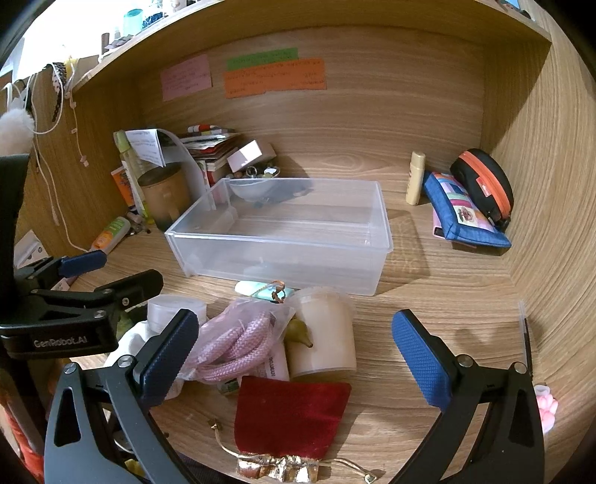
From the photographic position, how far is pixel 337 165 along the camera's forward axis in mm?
442

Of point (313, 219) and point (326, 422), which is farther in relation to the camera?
point (313, 219)

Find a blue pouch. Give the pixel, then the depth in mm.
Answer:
[466,216], 260 mm

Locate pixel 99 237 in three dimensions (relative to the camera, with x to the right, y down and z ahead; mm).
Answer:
(-415, -23, 360)

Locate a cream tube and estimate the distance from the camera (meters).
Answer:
[415, 179], 0.364 meters

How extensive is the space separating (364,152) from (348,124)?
0.064 m

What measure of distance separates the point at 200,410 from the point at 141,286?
0.426 ft

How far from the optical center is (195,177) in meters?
0.404

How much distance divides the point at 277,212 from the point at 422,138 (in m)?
0.315

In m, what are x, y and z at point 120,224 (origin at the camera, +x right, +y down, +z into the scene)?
(-0.375, -0.051, 0.393)

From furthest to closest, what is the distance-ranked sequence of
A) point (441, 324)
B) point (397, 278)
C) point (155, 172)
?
point (155, 172)
point (397, 278)
point (441, 324)

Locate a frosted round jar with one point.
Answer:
(175, 311)

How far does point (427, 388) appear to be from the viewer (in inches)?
2.53

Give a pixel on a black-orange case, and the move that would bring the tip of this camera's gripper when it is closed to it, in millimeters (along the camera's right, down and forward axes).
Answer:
[484, 182], offset (277, -132, 113)

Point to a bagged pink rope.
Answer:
(235, 346)

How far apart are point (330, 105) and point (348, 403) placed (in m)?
0.451

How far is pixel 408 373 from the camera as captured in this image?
17.3 cm

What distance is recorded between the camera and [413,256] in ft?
0.969

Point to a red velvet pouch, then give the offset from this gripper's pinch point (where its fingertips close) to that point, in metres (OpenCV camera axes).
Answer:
(291, 413), offset (-0.004, 0.079, 0.001)

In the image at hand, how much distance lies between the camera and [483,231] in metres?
0.248

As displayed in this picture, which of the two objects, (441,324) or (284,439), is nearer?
(284,439)

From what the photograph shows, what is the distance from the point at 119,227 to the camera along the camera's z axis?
1.270 ft

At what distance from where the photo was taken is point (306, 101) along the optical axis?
0.375 meters
